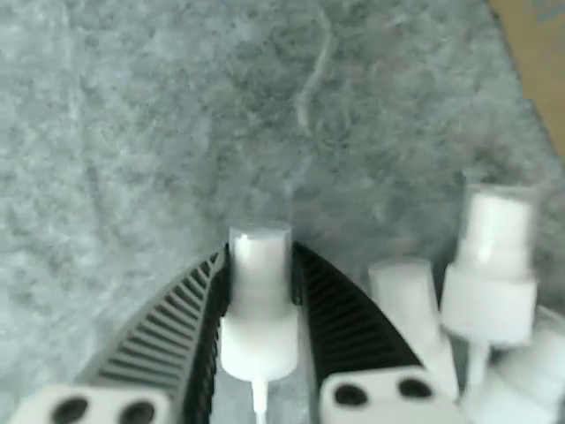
Prompt: What distance separates point (207, 186) from the camera? (Unit: centimeters)
Response: 12.5 centimeters

Prompt: What distance separates point (501, 20) from the camera? (Unit: centimeters)
Response: 10.6 centimeters

Prompt: What distance separates point (327, 182) from the camera? (Unit: centimeters)
Response: 12.1 centimeters

Prompt: What distance separates point (204, 188) from the camera? (Unit: centimeters)
Response: 12.5 centimeters

Prompt: What distance separates point (314, 151) from the camera? (Unit: centimeters)
Response: 11.9 centimeters

Prompt: What distance separates point (545, 223) from the camera? (Unit: centimeters)
Response: 12.0 centimeters

